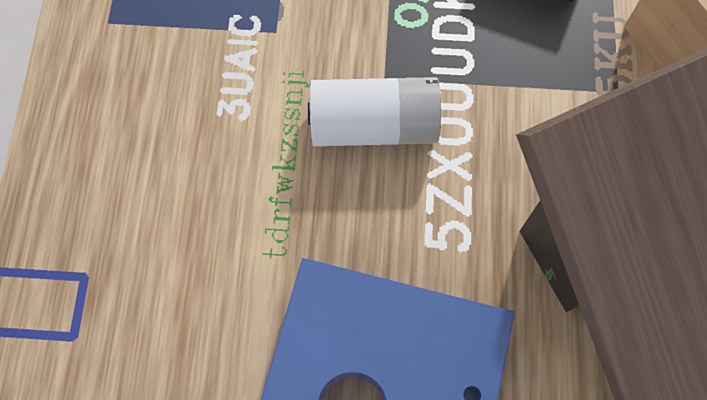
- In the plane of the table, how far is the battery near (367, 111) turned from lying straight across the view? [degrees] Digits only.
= 1
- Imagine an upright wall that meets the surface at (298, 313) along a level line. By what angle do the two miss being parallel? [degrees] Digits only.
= 90
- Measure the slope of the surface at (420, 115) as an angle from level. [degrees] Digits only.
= 33
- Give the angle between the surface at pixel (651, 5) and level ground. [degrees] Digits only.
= 90
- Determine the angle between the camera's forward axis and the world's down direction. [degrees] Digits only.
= 19
